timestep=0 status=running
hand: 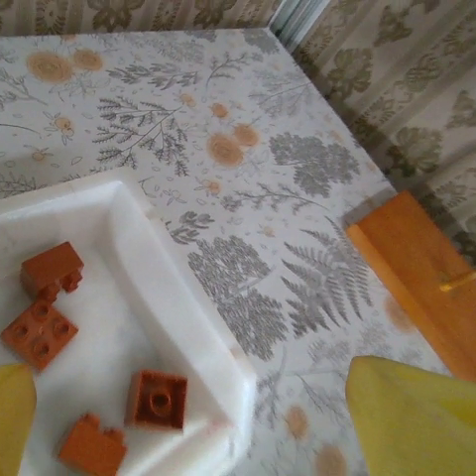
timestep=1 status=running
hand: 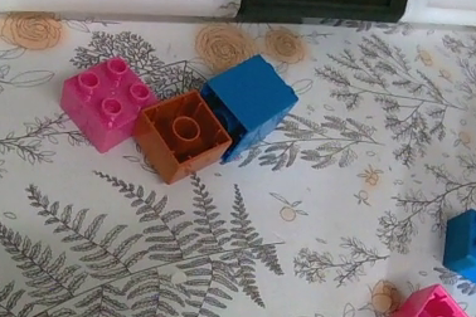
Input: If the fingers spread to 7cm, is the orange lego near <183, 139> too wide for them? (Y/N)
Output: N
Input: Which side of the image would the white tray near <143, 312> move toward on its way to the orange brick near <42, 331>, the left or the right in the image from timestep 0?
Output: left
